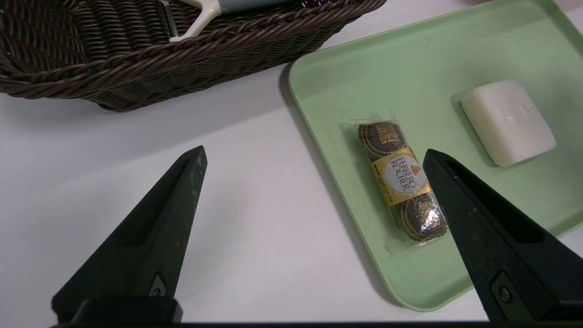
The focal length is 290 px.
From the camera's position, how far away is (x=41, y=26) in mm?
237

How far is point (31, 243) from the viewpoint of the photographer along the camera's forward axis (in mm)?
234

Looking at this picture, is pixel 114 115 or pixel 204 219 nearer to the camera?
pixel 204 219

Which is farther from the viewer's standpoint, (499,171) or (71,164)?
(499,171)

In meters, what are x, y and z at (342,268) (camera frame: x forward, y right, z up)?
(0.257, 0.045, -0.089)

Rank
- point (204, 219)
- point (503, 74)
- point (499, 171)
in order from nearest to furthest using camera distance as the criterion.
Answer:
point (204, 219) → point (499, 171) → point (503, 74)

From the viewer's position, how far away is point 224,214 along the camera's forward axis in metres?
0.26

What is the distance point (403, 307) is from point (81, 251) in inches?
10.79

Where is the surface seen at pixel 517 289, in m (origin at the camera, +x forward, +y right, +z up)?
(0.071, 0.056, -0.030)

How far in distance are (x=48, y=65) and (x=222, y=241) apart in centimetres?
19.1

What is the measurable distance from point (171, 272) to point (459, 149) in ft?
1.02

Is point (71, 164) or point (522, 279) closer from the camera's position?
point (522, 279)

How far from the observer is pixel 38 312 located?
220 millimetres

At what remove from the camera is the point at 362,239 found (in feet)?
0.85

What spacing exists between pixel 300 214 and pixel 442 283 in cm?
14.1

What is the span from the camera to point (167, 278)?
83 millimetres

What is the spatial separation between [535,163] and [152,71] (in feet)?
1.25

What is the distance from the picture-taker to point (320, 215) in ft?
0.89

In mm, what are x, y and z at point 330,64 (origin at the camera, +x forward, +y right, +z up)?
(323, 44, 112)

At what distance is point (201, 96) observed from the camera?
0.29 m

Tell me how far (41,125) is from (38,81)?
0.12 m

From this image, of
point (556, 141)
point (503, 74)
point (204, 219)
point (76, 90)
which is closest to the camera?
point (76, 90)

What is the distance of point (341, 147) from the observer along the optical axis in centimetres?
29.2
